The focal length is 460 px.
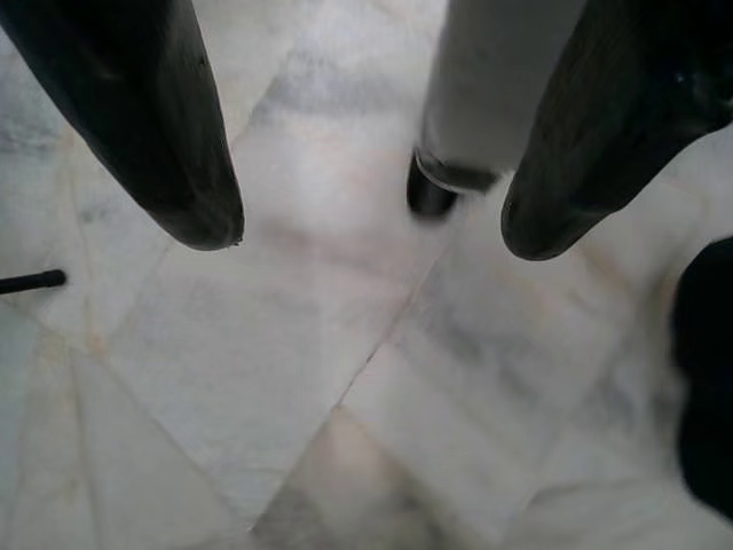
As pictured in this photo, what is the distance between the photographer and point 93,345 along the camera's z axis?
0.64 metres

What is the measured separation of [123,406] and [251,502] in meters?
0.23

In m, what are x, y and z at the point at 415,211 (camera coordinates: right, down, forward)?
(0.067, -0.096, 0.609)

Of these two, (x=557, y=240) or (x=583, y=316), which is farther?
(x=583, y=316)

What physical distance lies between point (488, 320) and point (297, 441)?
311mm

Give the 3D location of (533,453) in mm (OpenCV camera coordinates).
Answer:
(230, 231, 621)

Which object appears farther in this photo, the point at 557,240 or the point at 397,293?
the point at 397,293

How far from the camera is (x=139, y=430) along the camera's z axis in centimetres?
64.7

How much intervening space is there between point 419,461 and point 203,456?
0.998 feet

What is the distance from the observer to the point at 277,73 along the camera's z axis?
0.61 metres

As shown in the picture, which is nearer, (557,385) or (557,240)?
(557,240)

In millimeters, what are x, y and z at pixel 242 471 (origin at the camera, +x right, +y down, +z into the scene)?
(-173, 265, 643)

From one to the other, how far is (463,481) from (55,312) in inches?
24.15

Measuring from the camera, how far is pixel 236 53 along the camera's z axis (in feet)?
2.00

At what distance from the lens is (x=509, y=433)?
0.62 meters

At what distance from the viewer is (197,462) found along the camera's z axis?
2.117 feet

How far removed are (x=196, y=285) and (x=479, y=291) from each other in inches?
15.11

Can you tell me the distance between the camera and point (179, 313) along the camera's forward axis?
2.065ft

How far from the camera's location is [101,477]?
0.66m

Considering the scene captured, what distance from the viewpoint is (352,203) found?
24.11 inches

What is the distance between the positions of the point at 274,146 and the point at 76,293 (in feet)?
1.13
